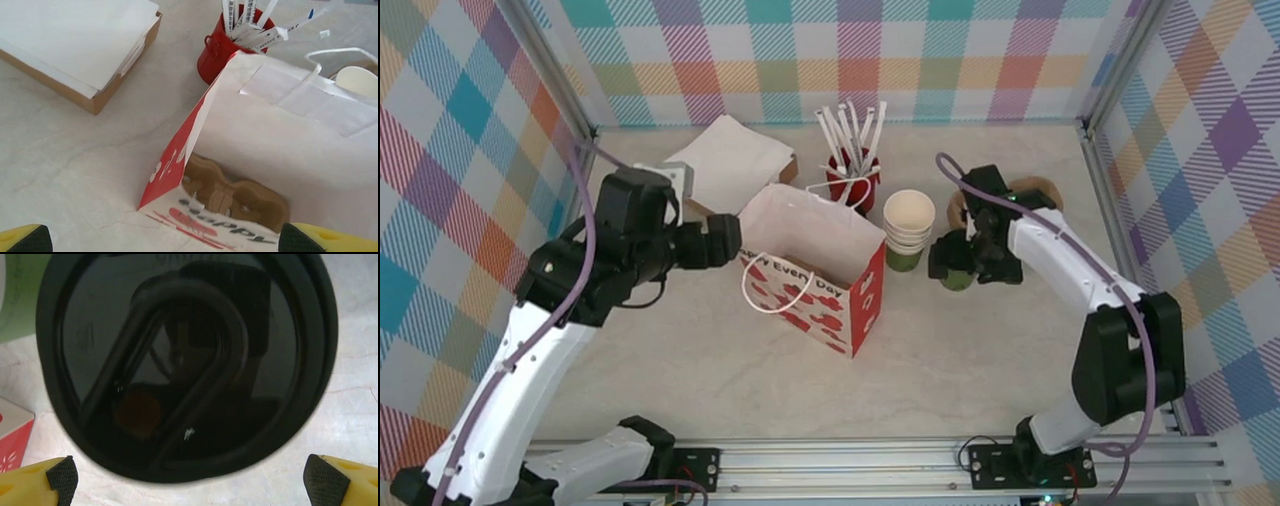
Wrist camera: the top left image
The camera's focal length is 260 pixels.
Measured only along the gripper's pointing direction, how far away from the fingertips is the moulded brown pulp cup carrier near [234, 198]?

The moulded brown pulp cup carrier near [234, 198] is 258 mm ahead.

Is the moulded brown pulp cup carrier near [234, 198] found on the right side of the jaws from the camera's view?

Yes.

